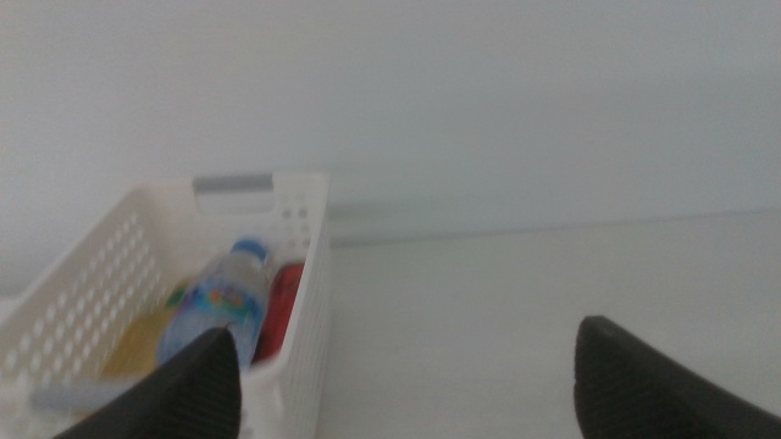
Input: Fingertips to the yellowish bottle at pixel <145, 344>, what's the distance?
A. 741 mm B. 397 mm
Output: B. 397 mm
